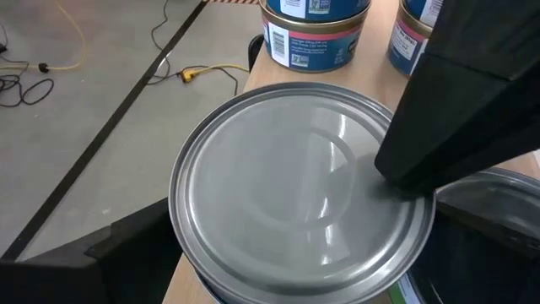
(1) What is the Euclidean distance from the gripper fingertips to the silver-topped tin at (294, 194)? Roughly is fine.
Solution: 3 centimetres
